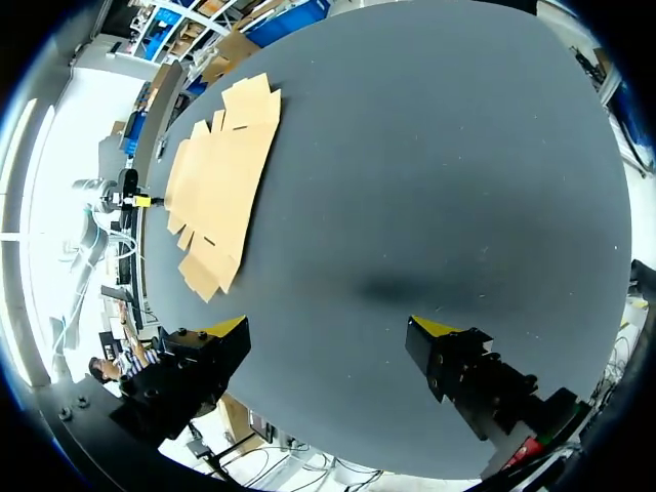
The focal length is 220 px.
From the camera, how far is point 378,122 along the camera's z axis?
0.184m

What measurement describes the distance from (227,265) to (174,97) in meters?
2.272

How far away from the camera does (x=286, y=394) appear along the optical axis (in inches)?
9.35

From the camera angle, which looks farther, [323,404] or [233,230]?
[233,230]

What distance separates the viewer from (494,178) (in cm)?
13.4

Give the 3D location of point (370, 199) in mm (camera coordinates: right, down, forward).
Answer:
(36, -42, 189)

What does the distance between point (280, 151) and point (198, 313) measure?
1.089 ft

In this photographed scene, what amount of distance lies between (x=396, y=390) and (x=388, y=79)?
1.052ft

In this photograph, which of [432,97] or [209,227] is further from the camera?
[209,227]

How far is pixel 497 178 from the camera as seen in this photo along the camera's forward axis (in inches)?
5.21

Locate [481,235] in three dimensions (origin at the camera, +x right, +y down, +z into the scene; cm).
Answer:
(12.0, -0.9, 14.2)

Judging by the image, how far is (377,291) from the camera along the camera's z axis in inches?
7.26

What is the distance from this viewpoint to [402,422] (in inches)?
6.40

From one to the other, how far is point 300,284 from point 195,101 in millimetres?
642

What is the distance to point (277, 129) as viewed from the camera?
0.251 m

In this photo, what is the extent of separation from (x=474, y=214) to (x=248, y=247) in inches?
10.06

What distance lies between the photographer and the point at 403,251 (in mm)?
174

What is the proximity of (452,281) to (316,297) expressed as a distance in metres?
0.131

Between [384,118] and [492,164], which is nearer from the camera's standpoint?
[492,164]

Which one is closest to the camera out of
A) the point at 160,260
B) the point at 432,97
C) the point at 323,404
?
the point at 432,97

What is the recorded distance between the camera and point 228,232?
0.960 feet

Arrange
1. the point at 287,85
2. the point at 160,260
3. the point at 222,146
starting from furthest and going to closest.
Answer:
the point at 160,260, the point at 222,146, the point at 287,85

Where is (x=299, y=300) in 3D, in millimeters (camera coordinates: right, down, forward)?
(-33, 59, 226)
